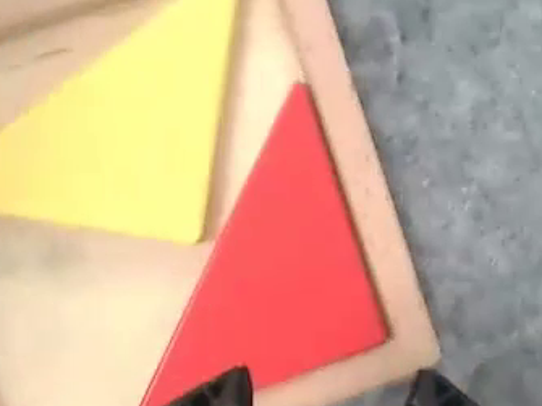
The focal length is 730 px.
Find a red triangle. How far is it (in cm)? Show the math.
Pixel: (279, 270)
Endpoints: (212, 249), (387, 328)
Size in the image = √((387 - 212)² + (328 - 249)²) = 192 px
Actual size ≈ 5.0 cm
Depth = focal length · actual size / size in the image = 730 · 5.0 / 192 = 19.0 cm
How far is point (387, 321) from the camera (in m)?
0.193
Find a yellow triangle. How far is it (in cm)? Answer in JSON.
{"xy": [99, 125], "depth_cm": 17.8}
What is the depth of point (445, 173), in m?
0.194
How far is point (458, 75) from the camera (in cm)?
19.3
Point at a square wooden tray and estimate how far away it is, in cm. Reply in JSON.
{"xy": [343, 68], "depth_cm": 18.6}
